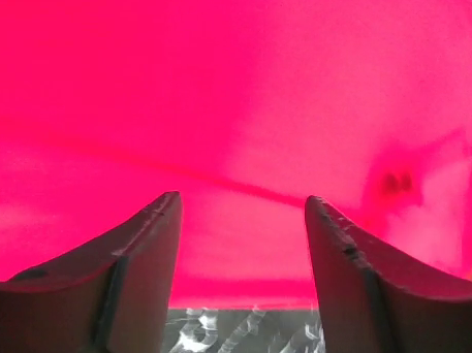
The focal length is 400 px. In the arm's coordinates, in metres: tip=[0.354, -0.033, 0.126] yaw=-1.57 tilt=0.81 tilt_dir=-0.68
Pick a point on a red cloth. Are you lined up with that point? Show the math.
Red cloth: at (243, 56)
Spot straight below the gripper: (139, 140)
Error right in the picture: about 0.072 m
Error up in the picture: about 0.048 m
Picture right, in the arm's axes = (cos(yaw), sin(yaw)) = (cos(-1.57), sin(-1.57)) = (0.001, -1.000)
Picture up, in the arm's axes = (-sin(yaw), cos(yaw)) = (1.000, 0.001)
Move = error right * picture right + error up * picture up = 0.072 * (0.001, -1.000) + 0.048 * (1.000, 0.001) = (0.048, -0.072) m
Target = tip + move = (0.354, -0.033) + (0.048, -0.072) = (0.402, -0.105) m
Distance to move = sqrt(0.048^2 + (-0.072)^2) = 0.087 m
Lined up (within 0.02 m)? 0.087 >= 0.02, so no
